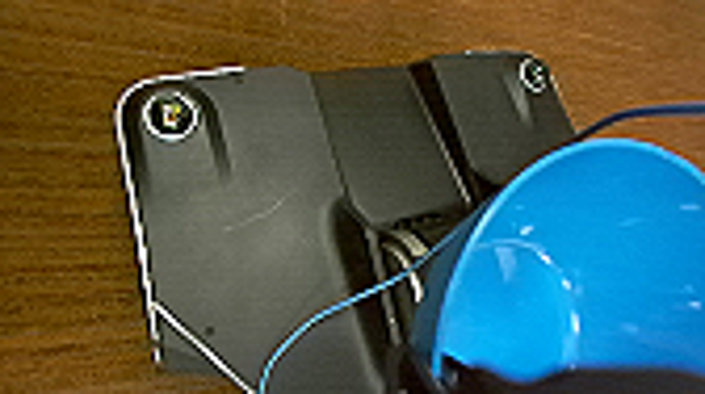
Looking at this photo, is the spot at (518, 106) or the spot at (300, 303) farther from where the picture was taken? The spot at (518, 106).
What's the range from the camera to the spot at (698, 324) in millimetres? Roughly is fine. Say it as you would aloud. One hundred sixty-two millimetres.
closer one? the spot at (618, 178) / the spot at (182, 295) The spot at (618, 178).
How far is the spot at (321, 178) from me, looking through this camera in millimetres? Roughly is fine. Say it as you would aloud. Four hundred fifty-six millimetres.
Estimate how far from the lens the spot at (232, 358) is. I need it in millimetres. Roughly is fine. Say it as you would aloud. Three hundred eighty-one millimetres.
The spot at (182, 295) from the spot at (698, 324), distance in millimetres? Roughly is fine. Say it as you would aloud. Three hundred ninety-two millimetres.
